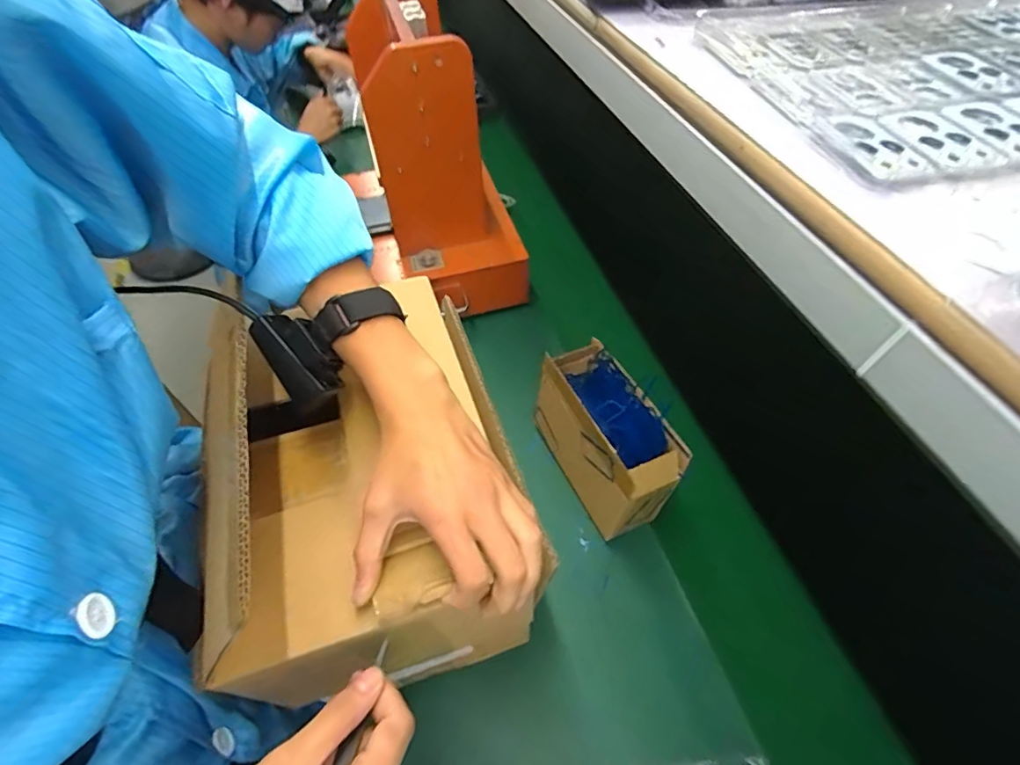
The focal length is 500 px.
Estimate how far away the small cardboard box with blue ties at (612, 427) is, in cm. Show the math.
Endpoints: (547, 354), (648, 523)
True size ~ 24.4 cm
Size in the image = sqrt((648 - 547)**2 + (523 - 354)**2) = 197 px
Depth = focal length * true size / size in the image = 500 * 24.4 / 197 = 61.9 cm
